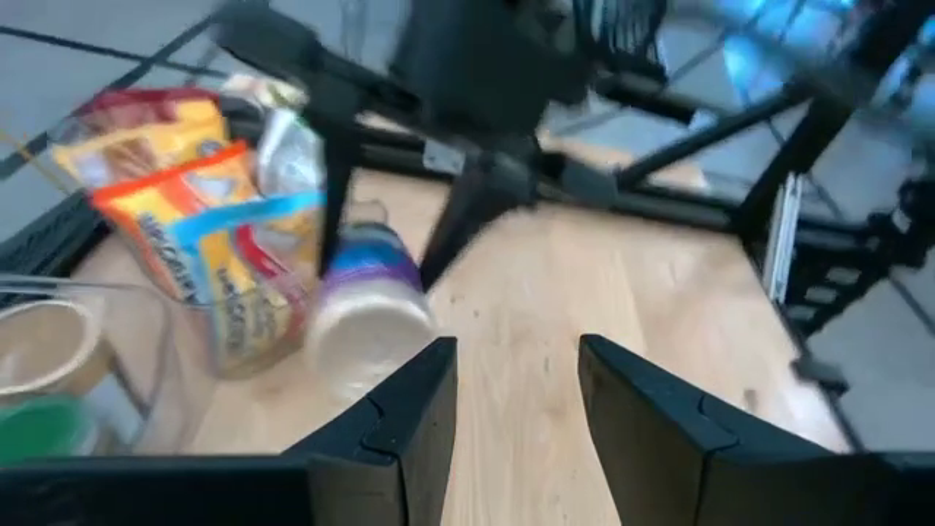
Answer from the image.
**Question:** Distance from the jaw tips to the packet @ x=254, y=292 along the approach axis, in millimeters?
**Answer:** 198 mm in the pointing direction.

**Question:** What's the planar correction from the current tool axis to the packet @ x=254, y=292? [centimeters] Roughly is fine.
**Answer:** Move 16 cm to the left and 7 cm down.

